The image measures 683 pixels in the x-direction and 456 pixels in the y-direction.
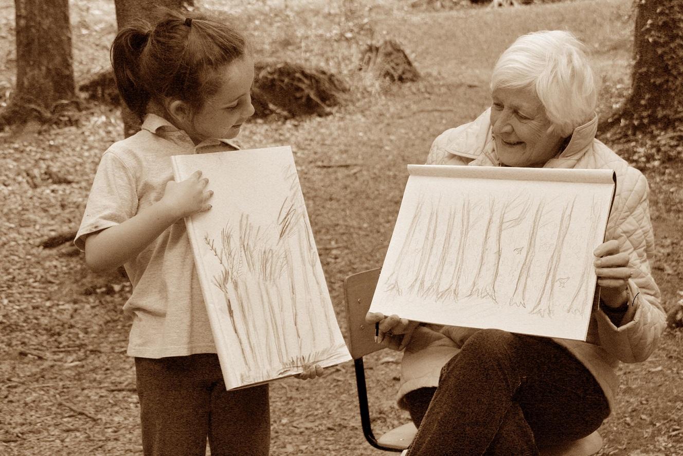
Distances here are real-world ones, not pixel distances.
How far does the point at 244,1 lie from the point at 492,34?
13.3 ft

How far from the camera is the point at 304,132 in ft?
51.2

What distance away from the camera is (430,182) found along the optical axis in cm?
494

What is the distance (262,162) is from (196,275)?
1.32 ft

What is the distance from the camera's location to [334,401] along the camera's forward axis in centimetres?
853

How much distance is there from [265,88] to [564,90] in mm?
11546

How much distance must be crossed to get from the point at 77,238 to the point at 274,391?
4712 mm

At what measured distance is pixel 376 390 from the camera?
8633 mm

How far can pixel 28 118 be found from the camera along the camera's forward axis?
15.7 m

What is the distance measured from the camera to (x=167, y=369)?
4.42 m

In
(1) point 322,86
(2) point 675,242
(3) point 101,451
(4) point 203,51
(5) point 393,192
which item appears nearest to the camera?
(4) point 203,51

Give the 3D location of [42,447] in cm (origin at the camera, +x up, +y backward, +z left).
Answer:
(-105, -761, 143)

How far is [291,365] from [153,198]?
23.7 inches

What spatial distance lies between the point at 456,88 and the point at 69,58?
426cm

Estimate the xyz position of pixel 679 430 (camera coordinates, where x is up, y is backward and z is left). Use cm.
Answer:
(-89, -698, -148)

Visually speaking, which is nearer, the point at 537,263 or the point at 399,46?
the point at 537,263

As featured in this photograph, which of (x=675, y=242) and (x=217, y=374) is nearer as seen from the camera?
(x=217, y=374)

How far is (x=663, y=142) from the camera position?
11820 millimetres

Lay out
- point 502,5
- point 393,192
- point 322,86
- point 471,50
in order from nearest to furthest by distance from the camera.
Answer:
1. point 393,192
2. point 322,86
3. point 471,50
4. point 502,5

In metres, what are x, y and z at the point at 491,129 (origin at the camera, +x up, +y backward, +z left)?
(0.34, -5.46, -0.51)

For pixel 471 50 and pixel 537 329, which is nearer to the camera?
pixel 537 329

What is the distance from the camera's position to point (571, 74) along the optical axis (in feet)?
16.5

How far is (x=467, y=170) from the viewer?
4.84 m
